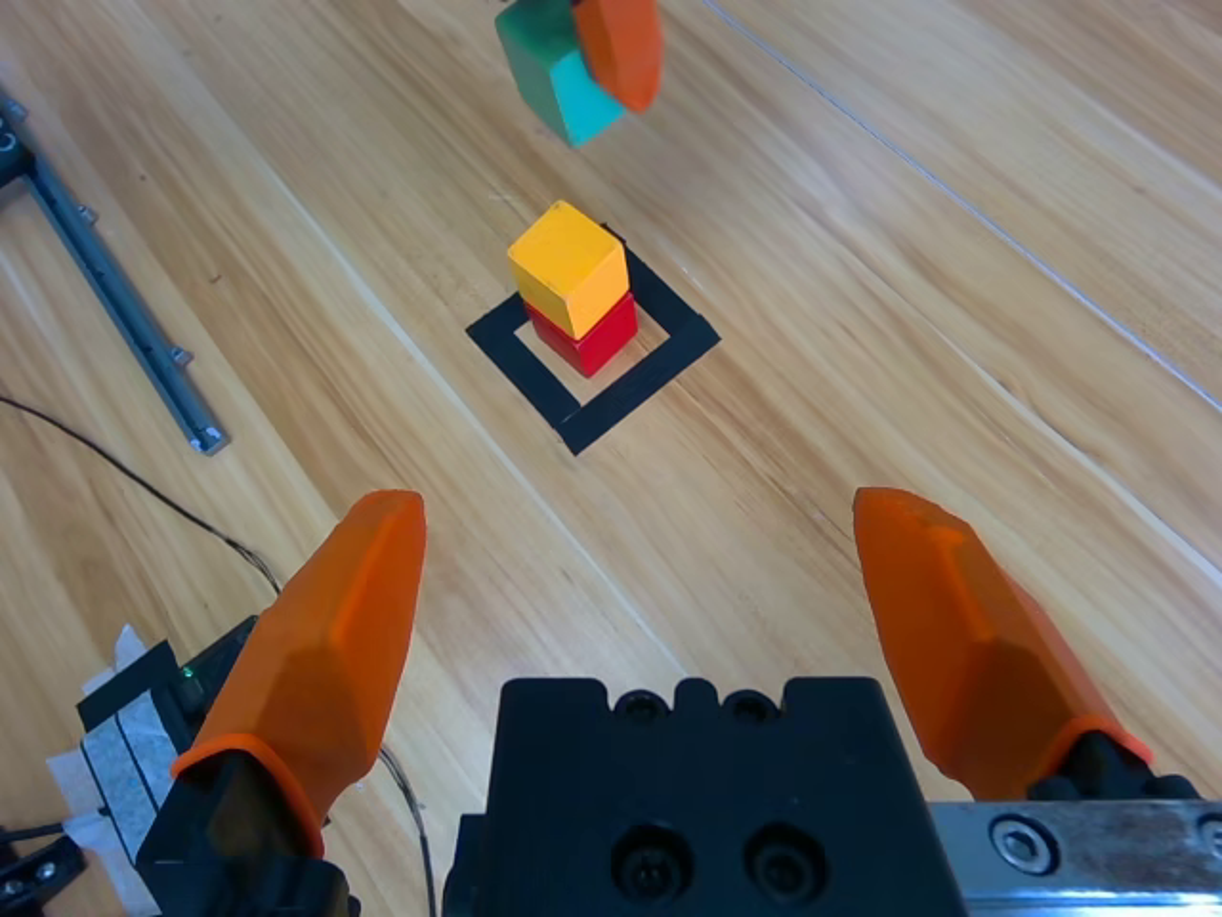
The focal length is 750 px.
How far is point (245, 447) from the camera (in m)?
0.420
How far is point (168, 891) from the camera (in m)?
0.076
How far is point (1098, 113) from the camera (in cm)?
42.0
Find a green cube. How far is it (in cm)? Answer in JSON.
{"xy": [579, 113], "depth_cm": 28.6}
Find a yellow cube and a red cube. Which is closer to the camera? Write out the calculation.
Yellow cube: at (569, 266), depth ≈ 34.3 cm
Red cube: at (587, 354), depth ≈ 38.7 cm
Compare the depths: 34.3 < 38.7
Closer to the camera: yellow cube
